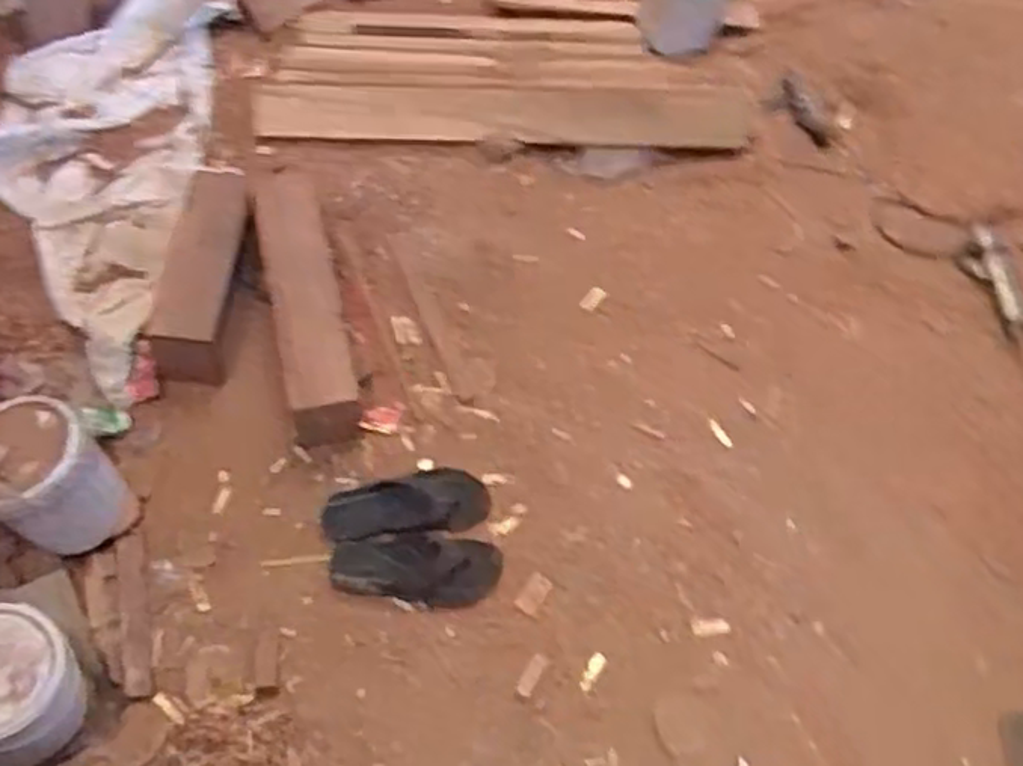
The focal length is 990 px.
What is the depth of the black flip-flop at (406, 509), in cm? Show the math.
Endpoints: (321, 512), (490, 496)
Real size ≈ 28.3 cm
Size in pixels = √((490 − 321)² + (512 − 496)²) = 170 px
Distance from the camera = focal length × real size / size in pixels = 990 × 28.3 / 170 = 164.8 cm
